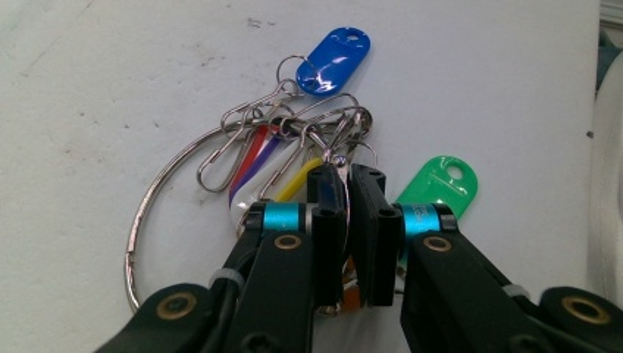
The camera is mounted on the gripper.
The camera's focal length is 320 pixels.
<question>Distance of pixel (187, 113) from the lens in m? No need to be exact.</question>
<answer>About 0.15 m.</answer>
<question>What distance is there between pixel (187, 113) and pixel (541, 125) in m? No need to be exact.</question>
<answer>About 0.16 m.</answer>
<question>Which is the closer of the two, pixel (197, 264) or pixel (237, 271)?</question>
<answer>Pixel (237, 271).</answer>
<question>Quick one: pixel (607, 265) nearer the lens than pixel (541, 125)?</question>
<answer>Yep.</answer>
